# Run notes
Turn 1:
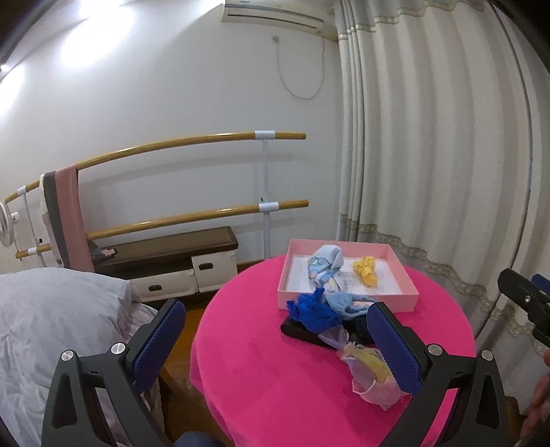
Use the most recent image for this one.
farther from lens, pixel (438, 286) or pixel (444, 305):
pixel (438, 286)
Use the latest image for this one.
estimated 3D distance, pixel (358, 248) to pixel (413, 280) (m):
0.198
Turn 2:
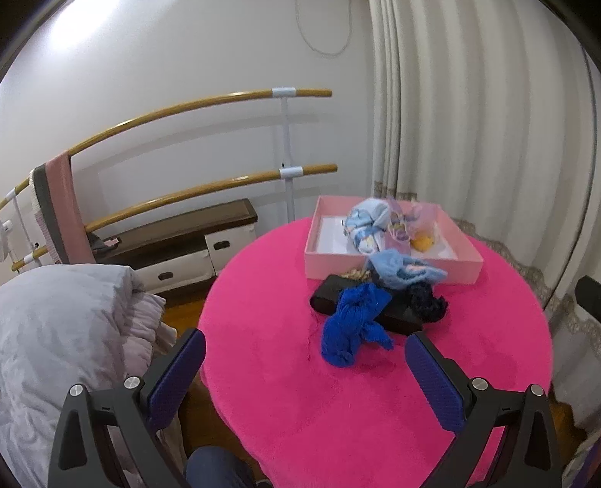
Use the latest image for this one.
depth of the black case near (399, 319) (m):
0.271
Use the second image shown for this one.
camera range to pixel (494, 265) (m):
0.382
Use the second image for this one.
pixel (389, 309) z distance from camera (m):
0.286
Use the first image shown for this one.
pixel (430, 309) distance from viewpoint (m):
0.391
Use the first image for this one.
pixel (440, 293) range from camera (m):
0.442
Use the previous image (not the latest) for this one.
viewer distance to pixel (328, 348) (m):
0.333
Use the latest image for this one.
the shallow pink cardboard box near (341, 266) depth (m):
0.375
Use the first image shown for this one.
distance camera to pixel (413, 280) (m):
0.516
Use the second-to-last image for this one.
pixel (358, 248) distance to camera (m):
0.631
